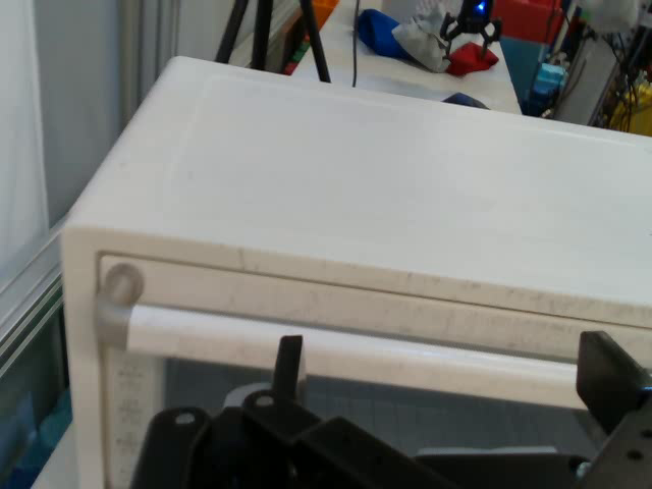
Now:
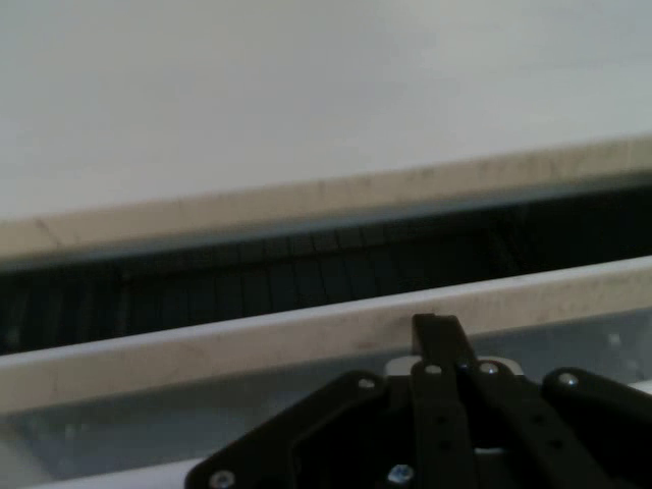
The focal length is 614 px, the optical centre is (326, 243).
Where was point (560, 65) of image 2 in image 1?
[570, 246]
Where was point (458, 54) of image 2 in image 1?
[505, 222]
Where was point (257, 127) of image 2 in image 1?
[372, 232]
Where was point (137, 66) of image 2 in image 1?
[296, 175]
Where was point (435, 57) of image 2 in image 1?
[489, 220]
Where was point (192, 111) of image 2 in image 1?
[331, 211]
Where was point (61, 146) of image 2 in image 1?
[251, 211]
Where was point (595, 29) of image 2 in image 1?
[597, 230]
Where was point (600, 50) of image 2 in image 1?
[598, 244]
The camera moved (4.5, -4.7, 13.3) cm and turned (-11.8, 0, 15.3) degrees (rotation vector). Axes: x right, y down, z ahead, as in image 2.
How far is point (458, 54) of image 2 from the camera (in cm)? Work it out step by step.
In image 1: (505, 222)
Lens distortion: small
Without the rotation = (505, 222) rotated by (11.8, 0, -15.3) degrees = (482, 45)
Parallax in x = 482 − 458 = 24 px
Pixels from centre = 482 − 326 = 156 px
Depth = (focal length × move right − pixels from centre × move ahead) ÷ parallax = (614 × 4.5 − 156 × 13.3) ÷ 24 = (2763 − 2074.8) ÷ 24 = 688.2 ÷ 24 = 28.7 cm
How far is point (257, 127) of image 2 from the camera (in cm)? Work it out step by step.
In image 1: (372, 232)
Lens distortion: small
Without the rotation = (372, 232) rotated by (11.8, 0, -15.3) degrees = (351, 92)
Parallax in x = 351 − 257 = 94 px
Pixels from centre = 351 − 326 = 25 px
Depth = (focal length × move right − pixels from centre × move ahead) ÷ parallax = (614 × 4.5 − 25 × 13.3) ÷ 94 = (2763 − 332.5) ÷ 94 = 2430.5 ÷ 94 = 25.9 cm
